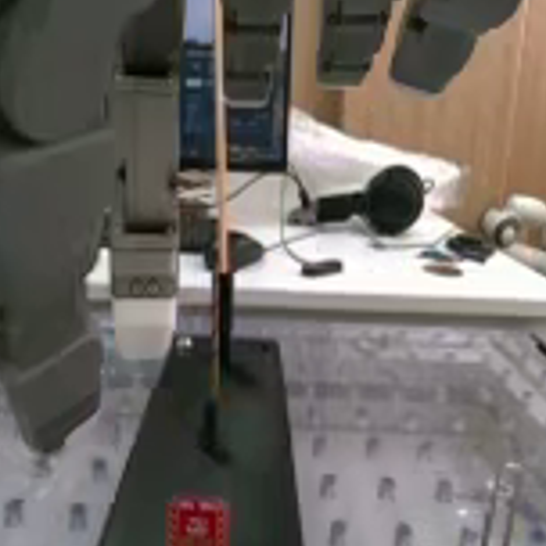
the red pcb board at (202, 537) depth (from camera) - 5.7in
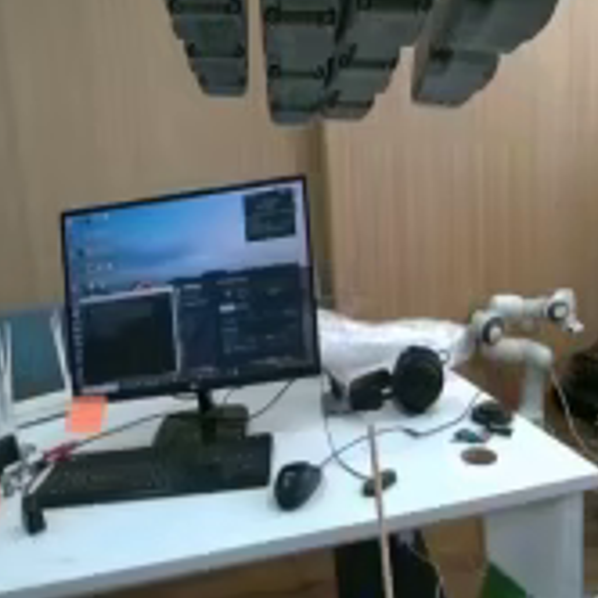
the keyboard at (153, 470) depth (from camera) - 34.5in
